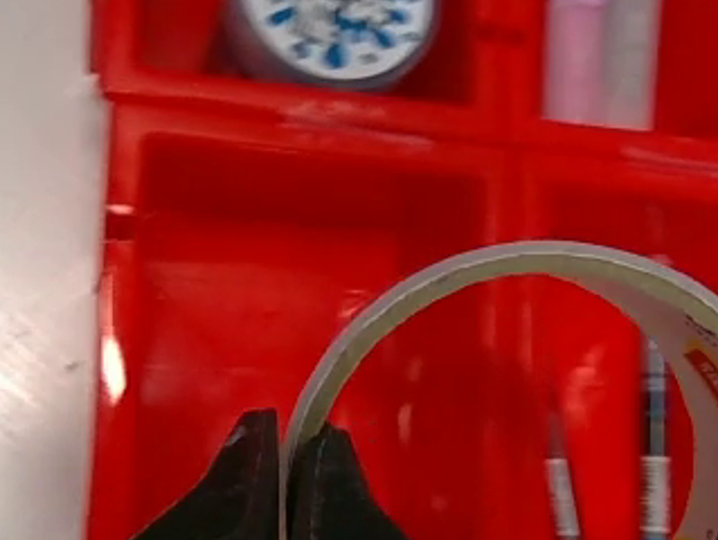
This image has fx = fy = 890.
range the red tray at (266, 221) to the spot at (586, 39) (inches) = 6
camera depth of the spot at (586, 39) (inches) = 14
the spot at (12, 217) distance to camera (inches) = 12
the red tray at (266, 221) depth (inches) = 12
